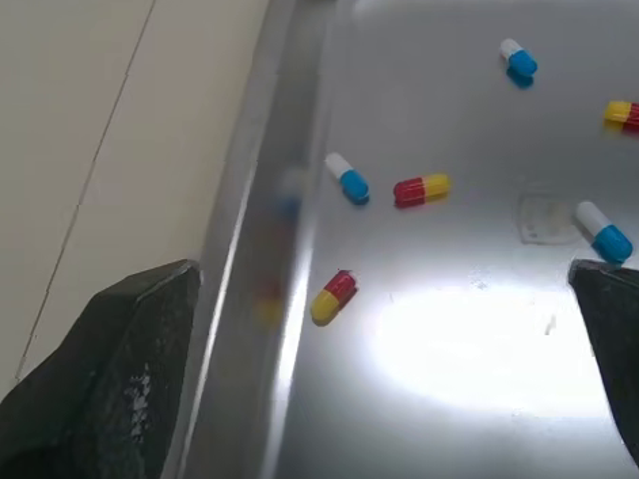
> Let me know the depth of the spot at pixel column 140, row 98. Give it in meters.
About 0.255 m.
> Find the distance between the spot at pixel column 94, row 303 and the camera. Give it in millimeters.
About 74 mm.
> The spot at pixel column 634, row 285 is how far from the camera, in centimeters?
About 8.0 cm.
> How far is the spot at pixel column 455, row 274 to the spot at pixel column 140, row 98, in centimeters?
About 17.1 cm.
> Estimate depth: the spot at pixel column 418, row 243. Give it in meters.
About 0.190 m.
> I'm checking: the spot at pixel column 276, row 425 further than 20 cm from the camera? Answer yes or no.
No.
